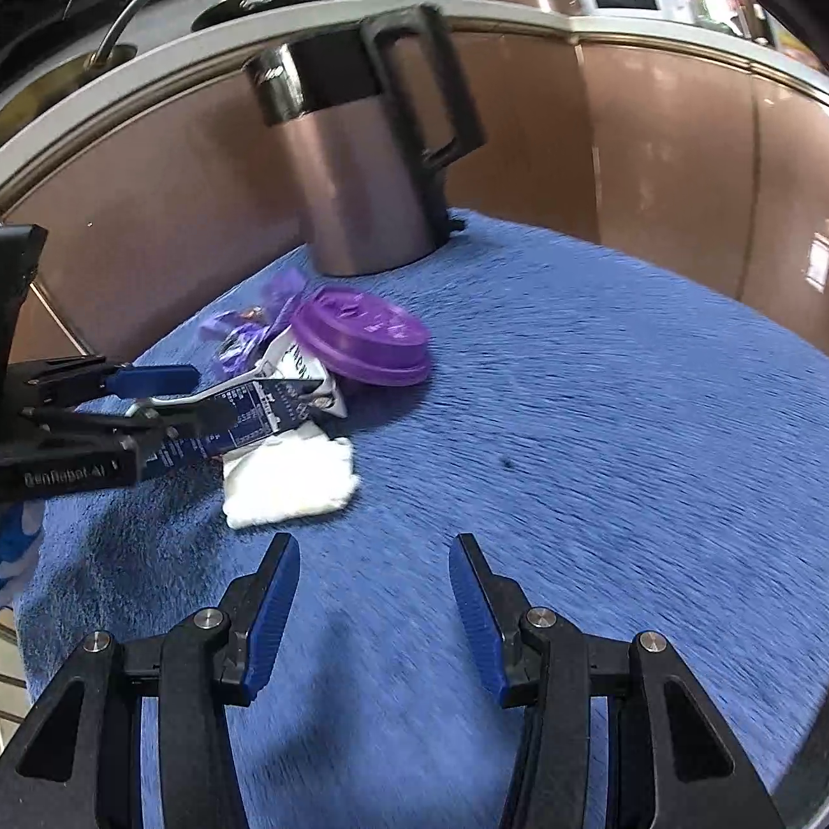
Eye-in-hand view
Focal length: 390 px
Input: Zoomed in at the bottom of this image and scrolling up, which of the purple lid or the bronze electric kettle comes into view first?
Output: the purple lid
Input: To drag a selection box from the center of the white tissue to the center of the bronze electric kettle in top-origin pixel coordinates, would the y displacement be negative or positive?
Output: negative
